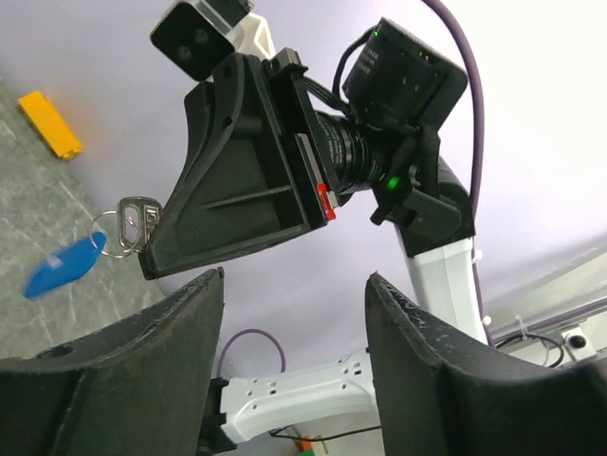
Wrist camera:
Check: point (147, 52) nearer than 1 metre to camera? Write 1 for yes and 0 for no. 1
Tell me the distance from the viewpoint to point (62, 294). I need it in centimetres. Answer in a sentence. The camera sees point (62, 294) at a depth of 55.0 centimetres.
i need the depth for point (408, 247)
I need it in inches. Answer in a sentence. From the viewpoint of this photo, point (408, 247) is 12.8 inches away.
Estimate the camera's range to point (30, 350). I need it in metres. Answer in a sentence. The range from the camera to point (30, 350) is 0.476 metres.
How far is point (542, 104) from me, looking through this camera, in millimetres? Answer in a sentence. In this image, the depth of point (542, 104) is roughly 689 millimetres.
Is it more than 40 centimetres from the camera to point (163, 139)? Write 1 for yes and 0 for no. 1
